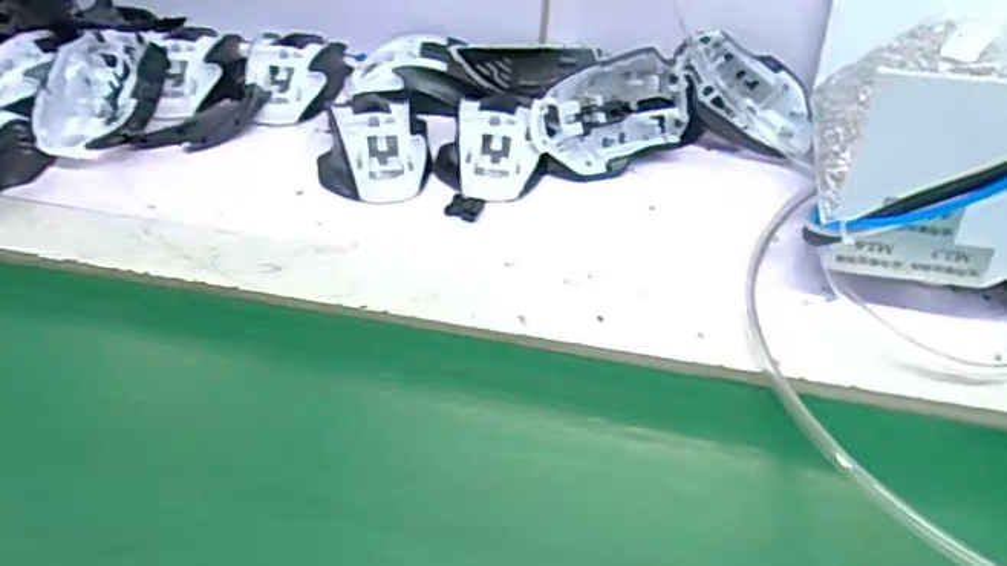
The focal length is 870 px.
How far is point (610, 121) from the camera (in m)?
0.57
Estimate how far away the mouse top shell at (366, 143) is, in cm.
57.7
